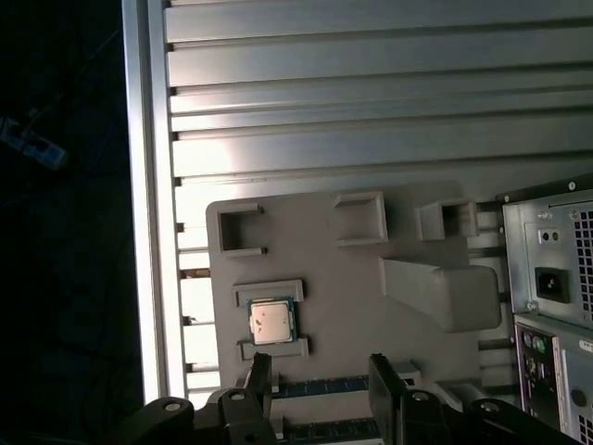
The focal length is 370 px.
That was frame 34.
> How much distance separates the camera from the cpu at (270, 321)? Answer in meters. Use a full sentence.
In this image, the depth of the cpu at (270, 321) is roughly 0.295 metres.
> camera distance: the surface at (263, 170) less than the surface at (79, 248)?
yes
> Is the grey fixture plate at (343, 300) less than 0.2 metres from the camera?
no
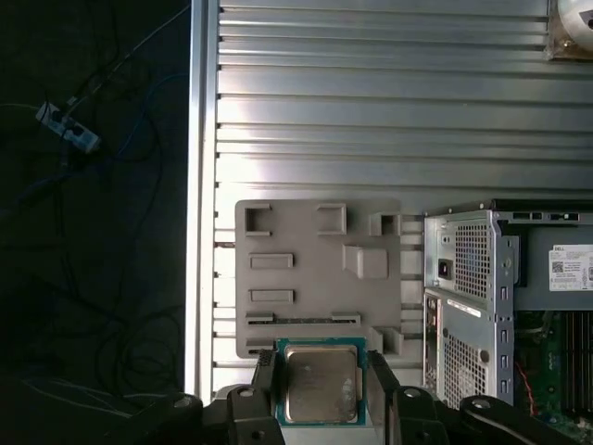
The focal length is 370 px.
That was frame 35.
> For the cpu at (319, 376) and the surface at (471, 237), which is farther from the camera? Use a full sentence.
In this photo, of the cpu at (319, 376) and the surface at (471, 237), the more distant one is the surface at (471, 237).
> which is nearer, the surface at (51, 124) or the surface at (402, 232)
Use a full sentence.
Of the surface at (402, 232) and the surface at (51, 124), the one nearer the lens is the surface at (402, 232).
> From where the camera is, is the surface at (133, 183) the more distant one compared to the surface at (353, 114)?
yes
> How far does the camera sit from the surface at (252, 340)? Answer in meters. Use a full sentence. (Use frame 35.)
The range from the camera to the surface at (252, 340) is 0.480 metres.
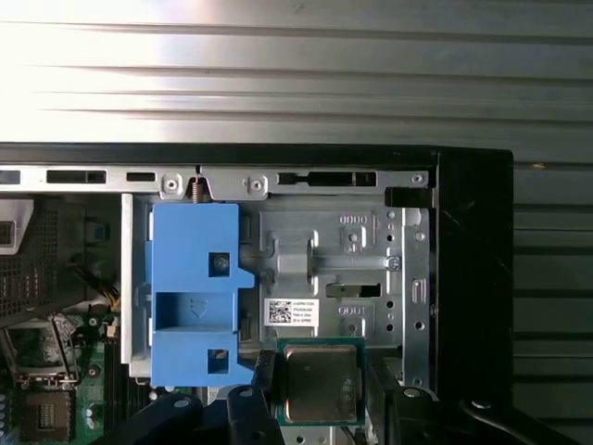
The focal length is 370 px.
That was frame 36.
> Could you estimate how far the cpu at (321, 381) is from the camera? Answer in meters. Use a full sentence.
The range from the camera to the cpu at (321, 381) is 0.147 metres.
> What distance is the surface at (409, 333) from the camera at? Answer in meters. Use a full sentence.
The estimated depth of the surface at (409, 333) from the camera is 0.168 metres.
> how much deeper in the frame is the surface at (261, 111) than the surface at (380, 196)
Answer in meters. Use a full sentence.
Relative to the surface at (380, 196), the surface at (261, 111) is further back by 0.160 metres.
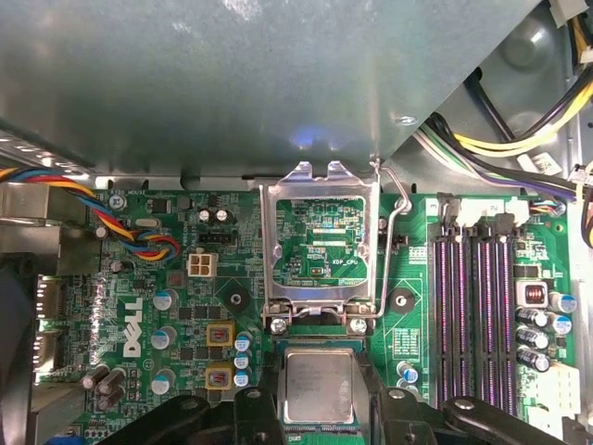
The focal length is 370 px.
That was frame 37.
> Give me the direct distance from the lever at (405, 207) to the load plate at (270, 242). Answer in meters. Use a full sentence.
The load plate at (270, 242) lies at a distance from the lever at (405, 207) of about 0.058 metres.
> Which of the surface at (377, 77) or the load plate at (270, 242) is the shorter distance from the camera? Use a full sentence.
Comparing how far the surface at (377, 77) and the load plate at (270, 242) are from the camera, the nearer is the surface at (377, 77).
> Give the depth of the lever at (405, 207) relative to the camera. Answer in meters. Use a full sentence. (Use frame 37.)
The depth of the lever at (405, 207) is 0.152 metres.
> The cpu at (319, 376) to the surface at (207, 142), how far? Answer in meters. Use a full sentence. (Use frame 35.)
Measured in 3D, the distance from the cpu at (319, 376) to the surface at (207, 142) is 0.411 metres.
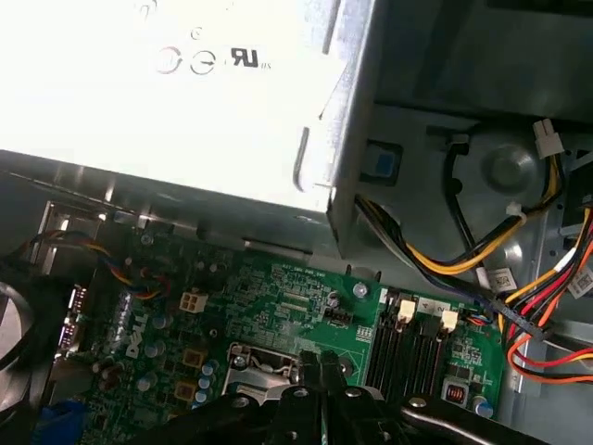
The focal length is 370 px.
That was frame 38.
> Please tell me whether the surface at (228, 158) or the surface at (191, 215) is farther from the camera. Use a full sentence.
Between the surface at (228, 158) and the surface at (191, 215), the greater distance from the camera belongs to the surface at (191, 215).
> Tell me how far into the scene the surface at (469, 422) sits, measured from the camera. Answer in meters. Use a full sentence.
Measured from the camera, the surface at (469, 422) is 0.090 metres away.
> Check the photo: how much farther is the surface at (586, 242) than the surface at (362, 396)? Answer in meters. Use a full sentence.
The range offset of the surface at (586, 242) beyond the surface at (362, 396) is 0.047 metres.
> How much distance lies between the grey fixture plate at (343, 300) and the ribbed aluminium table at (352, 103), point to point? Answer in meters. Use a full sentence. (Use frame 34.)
The distance from the grey fixture plate at (343, 300) to the ribbed aluminium table at (352, 103) is 0.172 metres.
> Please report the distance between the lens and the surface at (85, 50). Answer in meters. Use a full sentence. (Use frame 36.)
The distance from the camera to the surface at (85, 50) is 0.334 metres.
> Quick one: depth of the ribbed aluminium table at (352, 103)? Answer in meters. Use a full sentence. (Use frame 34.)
The ribbed aluminium table at (352, 103) is at a depth of 0.323 metres.
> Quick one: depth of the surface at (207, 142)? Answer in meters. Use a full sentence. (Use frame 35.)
Seen from the camera, the surface at (207, 142) lies at a depth of 0.494 metres.
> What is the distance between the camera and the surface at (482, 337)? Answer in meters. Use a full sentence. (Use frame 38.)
Seen from the camera, the surface at (482, 337) lies at a depth of 0.196 metres.
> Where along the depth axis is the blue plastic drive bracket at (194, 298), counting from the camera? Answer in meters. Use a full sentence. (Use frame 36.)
The camera is separated from the blue plastic drive bracket at (194, 298) by 0.171 metres.
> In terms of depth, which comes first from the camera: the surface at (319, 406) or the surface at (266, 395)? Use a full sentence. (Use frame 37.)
In the depth comparison of the surface at (319, 406) and the surface at (266, 395), the closer one is the surface at (266, 395).
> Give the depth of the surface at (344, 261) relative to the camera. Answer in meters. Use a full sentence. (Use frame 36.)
In camera coordinates, the surface at (344, 261) has a depth of 0.175 metres.
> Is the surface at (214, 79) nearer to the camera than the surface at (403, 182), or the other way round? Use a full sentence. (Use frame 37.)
The nearer to the camera, of the surface at (403, 182) and the surface at (214, 79), is the surface at (214, 79).
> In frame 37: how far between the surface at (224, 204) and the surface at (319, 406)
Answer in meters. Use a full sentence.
The direct distance between the surface at (224, 204) and the surface at (319, 406) works out to 0.099 metres.
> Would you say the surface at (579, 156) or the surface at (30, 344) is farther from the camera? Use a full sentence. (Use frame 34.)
Depth comparison of the surface at (579, 156) and the surface at (30, 344): the farther is the surface at (30, 344).
